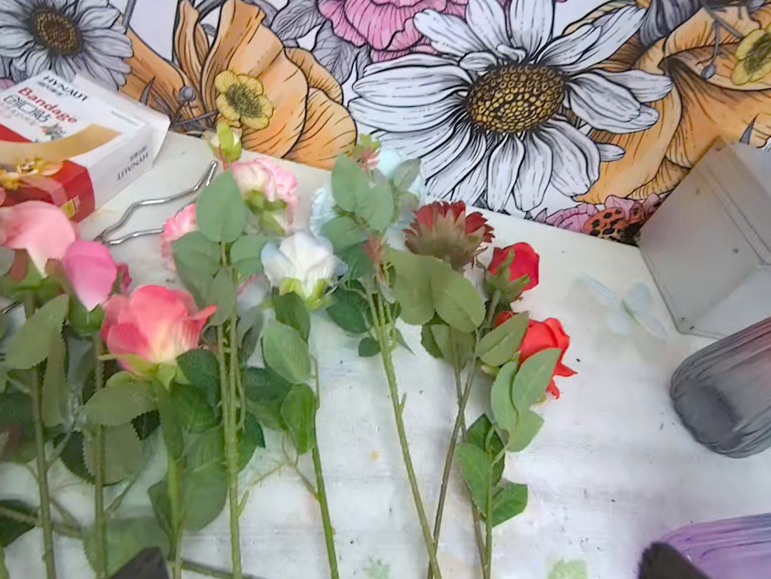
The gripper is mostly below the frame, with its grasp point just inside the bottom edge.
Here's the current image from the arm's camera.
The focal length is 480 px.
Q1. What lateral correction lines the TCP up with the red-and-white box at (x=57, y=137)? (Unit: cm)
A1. left: 28.4 cm

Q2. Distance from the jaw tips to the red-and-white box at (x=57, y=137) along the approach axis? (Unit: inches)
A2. 13.3 in

